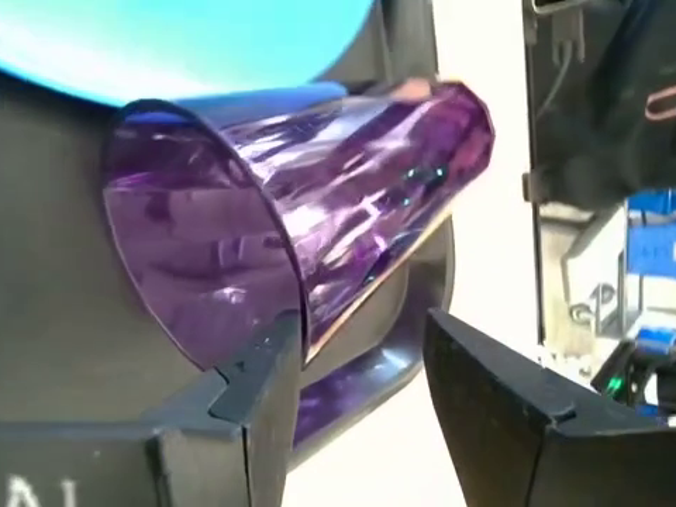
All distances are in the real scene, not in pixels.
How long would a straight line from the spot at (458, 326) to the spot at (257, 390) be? 4.7 cm
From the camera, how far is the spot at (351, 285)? 10.8 cm
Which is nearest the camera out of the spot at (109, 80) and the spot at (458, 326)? The spot at (458, 326)
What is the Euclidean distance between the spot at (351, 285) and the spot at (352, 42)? 17.6 cm
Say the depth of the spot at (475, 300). 35.4 cm
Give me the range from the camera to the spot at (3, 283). 13.6 cm
